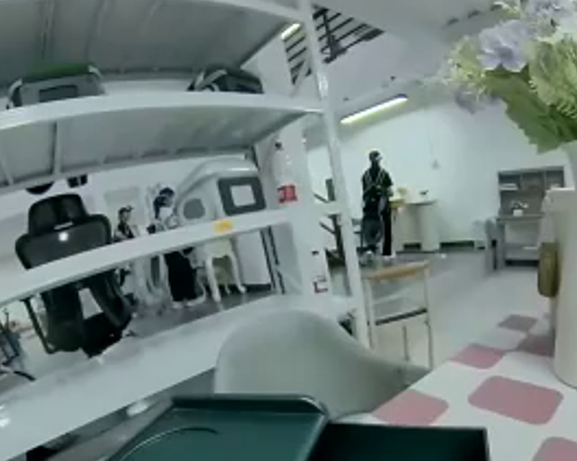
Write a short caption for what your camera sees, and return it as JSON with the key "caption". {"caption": "A white room with metal shelving, a checkered table and people in the background"}
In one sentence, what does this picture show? It shows a bright indoor room with a white metal shelf, a pink-and-white checkered table, a pale chair, dark green objects in the foreground and a few people further back.
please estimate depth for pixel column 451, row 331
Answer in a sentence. As far as I can tell, pixel column 451, row 331 is 234 cm from the camera.
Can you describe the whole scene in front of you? A tall white metal shelving unit fills the left side, with a black office chair and people visible through it. On the right is a table with a pink-and-white checkered surface, holding a pale vase of purple and green flowers, with a pale chair beside it. Further back, a person dressed in dark clothes stands in a white-walled room lit by a ceiling light.
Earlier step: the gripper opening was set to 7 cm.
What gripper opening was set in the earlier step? 7 cm
